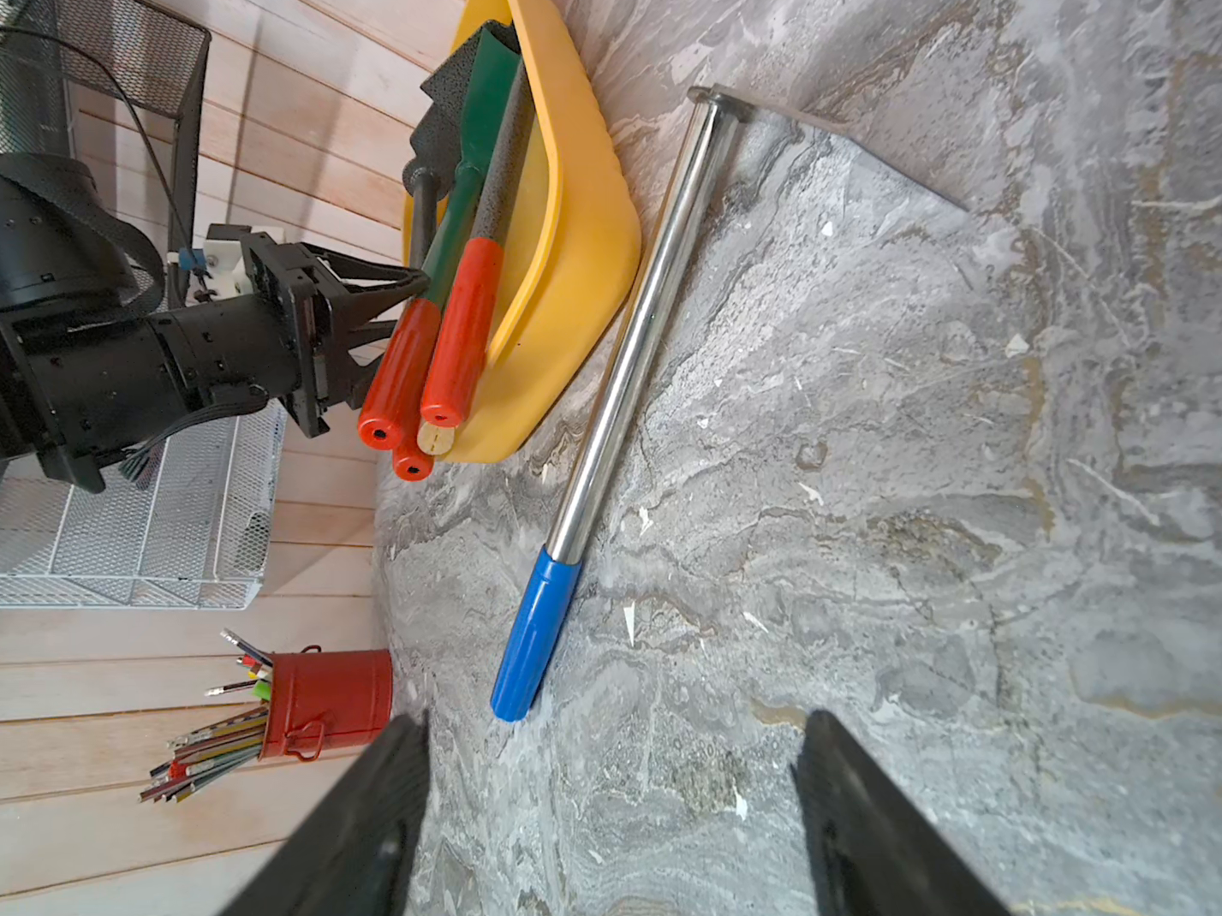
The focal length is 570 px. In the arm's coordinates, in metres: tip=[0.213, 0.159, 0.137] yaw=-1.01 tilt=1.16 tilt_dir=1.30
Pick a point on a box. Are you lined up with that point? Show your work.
Box: at (581, 207)
Going straight down, the gripper lands at: (1006, 688)
Offset right in the image: about -0.146 m
Offset up in the image: about 0.209 m
Image right, in the arm's axes = (cos(yaw), sin(yaw)) = (cos(-1.01), sin(-1.01)) = (0.532, -0.847)
Image up, in the arm's axes = (-sin(yaw), cos(yaw)) = (0.847, 0.532)
Move = offset right * image right + offset up * image up = -0.146 * (0.532, -0.847) + 0.209 * (0.847, 0.532) = (0.099, 0.235) m
Target = tip + move = (0.213, 0.159) + (0.099, 0.235) = (0.312, 0.394) m
Distance to move = sqrt(0.099^2 + 0.235^2) = 0.255 m
Lined up (within 0.02 m)? 0.255 >= 0.02, so no
